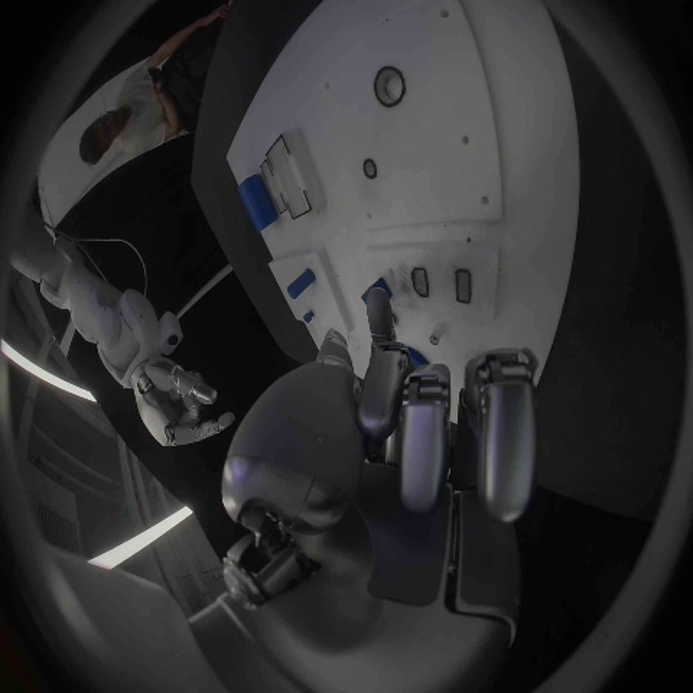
[request] Which object lies further away from the lens, the surface at x=430, y=352 or the surface at x=423, y=251?
[reply] The surface at x=430, y=352
[request] How far back from the lens is the surface at x=481, y=237?
[reply] 0.11 meters
[request] Tell me: the surface at x=412, y=169 or the surface at x=328, y=305, which is nearer the camera?
[reply] The surface at x=412, y=169
[request] Report the depth difference of the surface at x=223, y=178 with respect to the surface at x=471, y=337.
[reply] 0.14 meters
[request] The surface at x=423, y=251 is how far from the surface at x=471, y=337?
[reply] 0.08 meters
